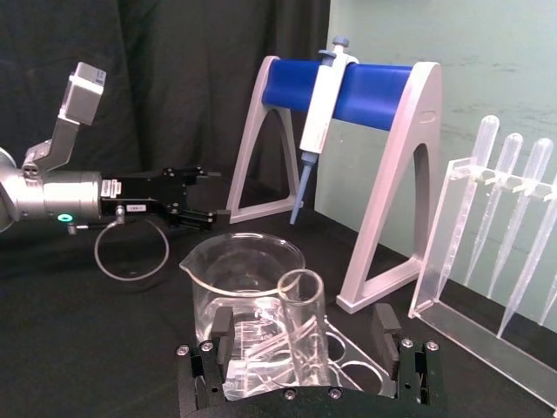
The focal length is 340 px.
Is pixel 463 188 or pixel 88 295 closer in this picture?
pixel 463 188

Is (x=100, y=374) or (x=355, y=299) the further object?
(x=355, y=299)

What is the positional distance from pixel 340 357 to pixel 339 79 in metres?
0.31

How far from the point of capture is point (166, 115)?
0.82 metres

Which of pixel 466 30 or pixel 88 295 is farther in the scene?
pixel 466 30

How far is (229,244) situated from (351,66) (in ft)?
0.86

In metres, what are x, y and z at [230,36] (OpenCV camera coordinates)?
(-0.113, -0.411, 0.807)

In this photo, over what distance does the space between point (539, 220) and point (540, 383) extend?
407 mm

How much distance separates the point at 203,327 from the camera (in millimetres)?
267

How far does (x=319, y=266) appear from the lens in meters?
0.50

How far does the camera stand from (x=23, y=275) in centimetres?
42.9

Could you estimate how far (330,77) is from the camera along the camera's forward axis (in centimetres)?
40.0

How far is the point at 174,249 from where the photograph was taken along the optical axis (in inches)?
19.94

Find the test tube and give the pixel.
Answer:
(305, 338)

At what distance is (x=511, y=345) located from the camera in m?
0.36

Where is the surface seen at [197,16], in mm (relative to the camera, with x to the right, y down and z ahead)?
(-180, -431, 760)

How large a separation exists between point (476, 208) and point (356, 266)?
0.46m

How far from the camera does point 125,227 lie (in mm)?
555
